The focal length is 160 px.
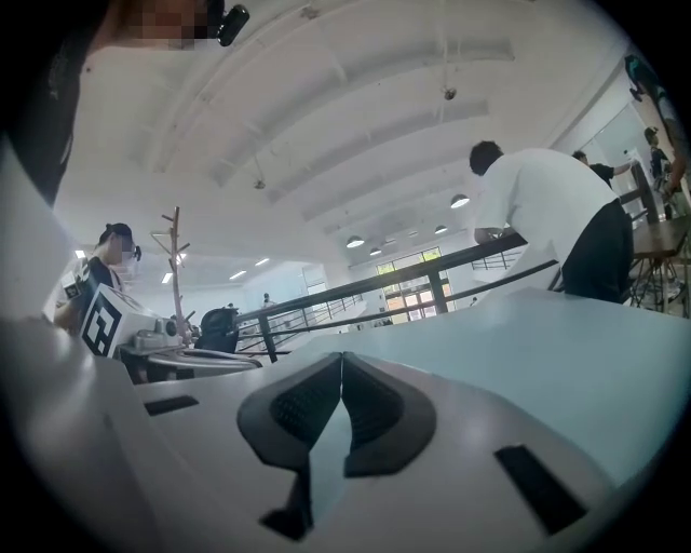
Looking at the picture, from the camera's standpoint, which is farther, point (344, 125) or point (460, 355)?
point (344, 125)

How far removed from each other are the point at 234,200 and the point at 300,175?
1.707m

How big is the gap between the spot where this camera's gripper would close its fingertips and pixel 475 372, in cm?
37.4

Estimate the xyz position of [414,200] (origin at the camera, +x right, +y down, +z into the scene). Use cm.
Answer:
(235.3, -249.9, 508.0)

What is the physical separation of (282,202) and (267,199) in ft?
1.507

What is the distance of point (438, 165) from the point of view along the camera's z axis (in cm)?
378.9

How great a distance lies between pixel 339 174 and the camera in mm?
3876

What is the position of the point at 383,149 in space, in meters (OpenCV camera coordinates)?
(0.914, -2.952, 3.290)

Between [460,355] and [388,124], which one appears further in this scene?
[388,124]

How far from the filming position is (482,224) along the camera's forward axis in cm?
67.0

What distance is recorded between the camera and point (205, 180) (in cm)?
249.8

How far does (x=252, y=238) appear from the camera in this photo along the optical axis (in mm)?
4072

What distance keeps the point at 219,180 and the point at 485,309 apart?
445.5 cm

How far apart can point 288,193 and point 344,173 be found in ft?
5.169

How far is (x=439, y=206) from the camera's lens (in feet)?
17.722

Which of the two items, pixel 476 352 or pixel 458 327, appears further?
pixel 458 327

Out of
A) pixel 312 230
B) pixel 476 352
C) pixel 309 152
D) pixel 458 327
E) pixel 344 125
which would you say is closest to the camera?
pixel 476 352

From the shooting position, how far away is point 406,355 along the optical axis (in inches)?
18.25

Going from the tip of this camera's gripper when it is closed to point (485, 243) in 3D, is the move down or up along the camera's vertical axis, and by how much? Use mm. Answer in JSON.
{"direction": "up", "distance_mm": 216}

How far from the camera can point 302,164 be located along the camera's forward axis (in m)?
3.273

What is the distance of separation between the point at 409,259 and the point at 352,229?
2.729 meters

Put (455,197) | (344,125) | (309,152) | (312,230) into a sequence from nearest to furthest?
(344,125) → (309,152) → (455,197) → (312,230)

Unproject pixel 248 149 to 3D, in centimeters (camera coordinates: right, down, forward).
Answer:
(-179.6, -229.6, 232.7)

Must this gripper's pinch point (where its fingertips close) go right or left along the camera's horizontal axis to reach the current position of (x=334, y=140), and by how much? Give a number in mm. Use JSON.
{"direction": "left", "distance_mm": 230}

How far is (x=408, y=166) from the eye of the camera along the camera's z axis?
3.935 metres

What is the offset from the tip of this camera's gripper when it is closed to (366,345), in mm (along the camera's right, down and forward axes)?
(96, 252, 546)

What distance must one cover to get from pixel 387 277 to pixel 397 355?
0.528m
